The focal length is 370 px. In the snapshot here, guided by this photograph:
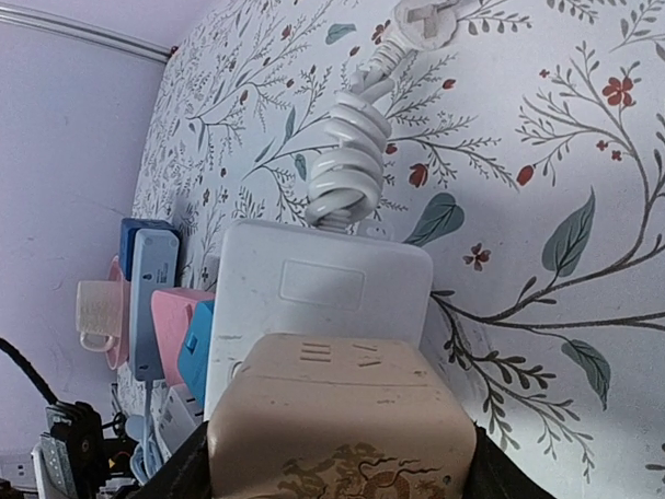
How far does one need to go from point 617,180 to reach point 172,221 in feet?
1.461

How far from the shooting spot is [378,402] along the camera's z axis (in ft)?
0.244

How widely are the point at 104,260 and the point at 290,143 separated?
0.610m

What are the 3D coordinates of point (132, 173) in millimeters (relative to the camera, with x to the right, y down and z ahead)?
(-416, -158, 689)

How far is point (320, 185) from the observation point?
0.137m

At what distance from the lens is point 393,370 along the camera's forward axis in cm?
9.4

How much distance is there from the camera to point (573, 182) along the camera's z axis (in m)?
0.114

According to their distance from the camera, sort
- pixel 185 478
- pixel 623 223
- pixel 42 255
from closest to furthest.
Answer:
pixel 185 478
pixel 623 223
pixel 42 255

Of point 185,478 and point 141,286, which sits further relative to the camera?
point 141,286

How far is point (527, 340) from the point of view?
4.76 inches

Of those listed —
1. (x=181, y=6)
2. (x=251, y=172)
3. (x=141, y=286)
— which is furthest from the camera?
(x=181, y=6)

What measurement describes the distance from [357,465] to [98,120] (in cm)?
80.4

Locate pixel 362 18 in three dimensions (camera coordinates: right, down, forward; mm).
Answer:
(20, -152, 213)

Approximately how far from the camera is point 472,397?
133 mm

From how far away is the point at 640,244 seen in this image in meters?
0.094

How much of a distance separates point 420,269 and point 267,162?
0.180 metres

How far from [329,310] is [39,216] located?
725mm

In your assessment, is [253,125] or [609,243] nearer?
[609,243]

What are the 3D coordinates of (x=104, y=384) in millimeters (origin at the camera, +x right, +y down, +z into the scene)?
(-493, 293, 670)

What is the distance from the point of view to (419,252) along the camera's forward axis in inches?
5.05

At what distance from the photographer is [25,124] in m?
0.530

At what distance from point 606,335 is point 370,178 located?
0.335 feet

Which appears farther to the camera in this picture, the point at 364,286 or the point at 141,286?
the point at 141,286
